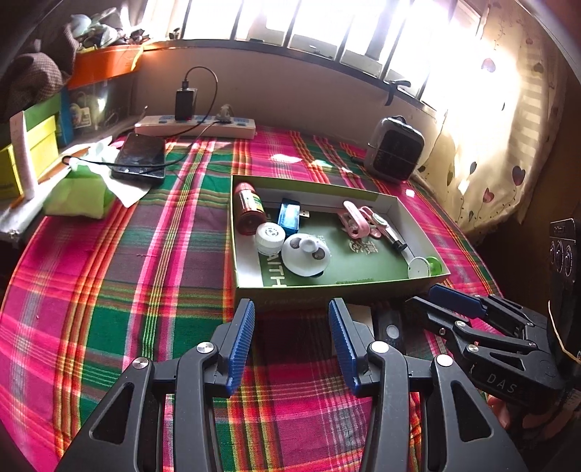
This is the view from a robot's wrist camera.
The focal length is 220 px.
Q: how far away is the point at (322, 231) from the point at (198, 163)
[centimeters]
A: It's about 20.7 centimeters.
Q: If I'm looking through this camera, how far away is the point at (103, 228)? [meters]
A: 0.176 meters from the camera.
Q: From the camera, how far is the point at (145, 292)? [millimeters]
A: I'd estimate 151 millimeters.
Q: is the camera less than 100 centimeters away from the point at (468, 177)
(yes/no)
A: Yes.
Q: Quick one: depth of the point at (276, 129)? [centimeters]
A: Close to 50.2 centimeters.
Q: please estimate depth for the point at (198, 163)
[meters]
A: About 0.297 meters.
